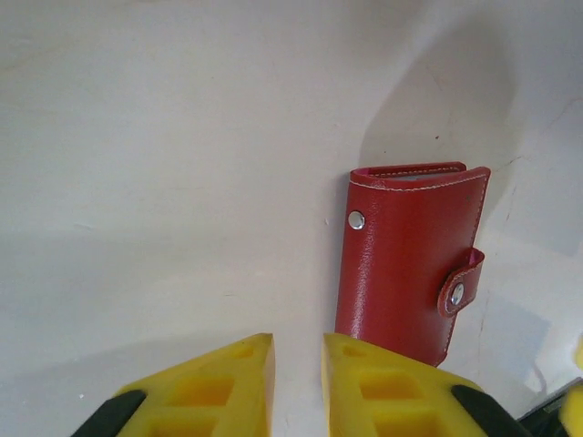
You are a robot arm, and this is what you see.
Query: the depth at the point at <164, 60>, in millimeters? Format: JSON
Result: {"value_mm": 91}
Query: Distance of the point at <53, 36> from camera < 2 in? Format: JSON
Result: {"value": false}
